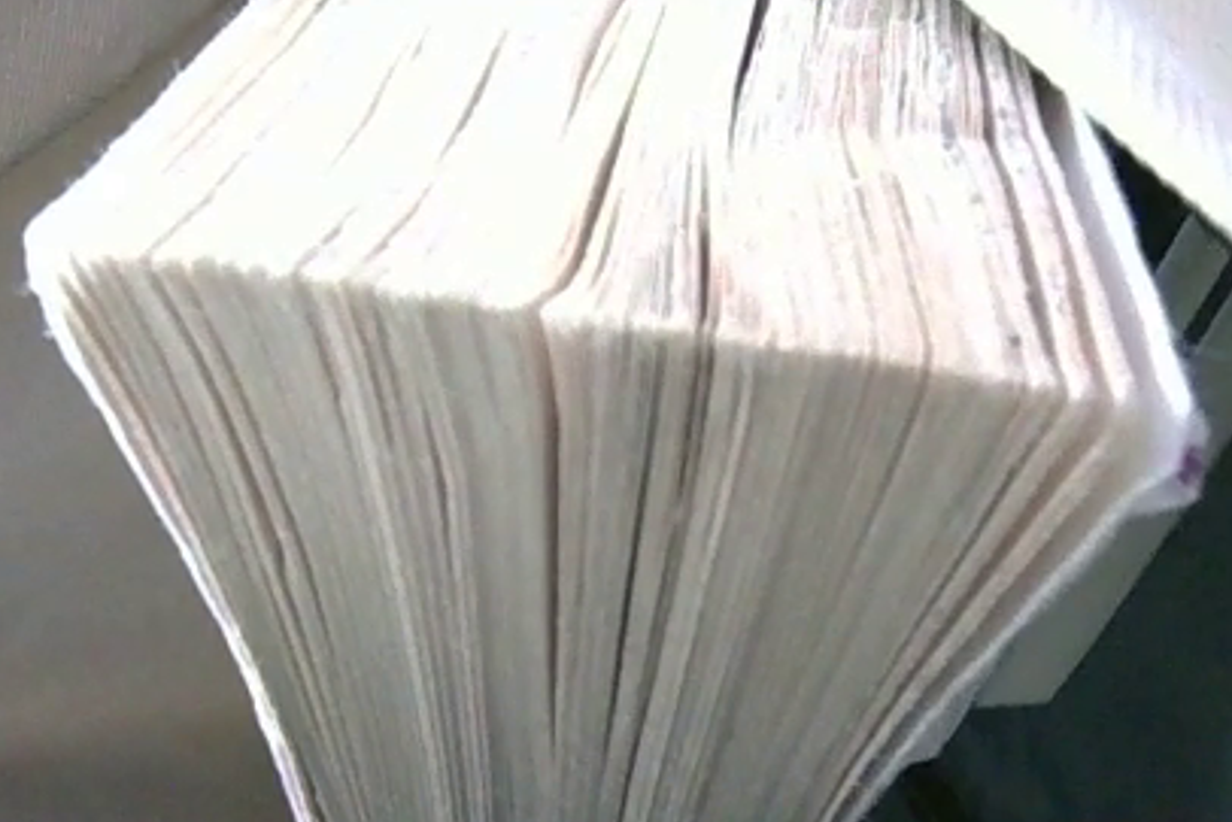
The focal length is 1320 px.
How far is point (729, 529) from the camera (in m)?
0.06
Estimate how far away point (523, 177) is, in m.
0.06
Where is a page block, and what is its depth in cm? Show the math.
Location: (626, 559)
Edges: (256, 707), (1172, 334)
Size in pixels = √((1172 - 256)² + (707 - 334)²) = 989 px
Actual size ≈ 4.9 cm
Depth = focal length × actual size / size in pixels = 1320 × 4.9 / 989 = 6.5 cm
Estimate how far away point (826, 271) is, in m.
0.06
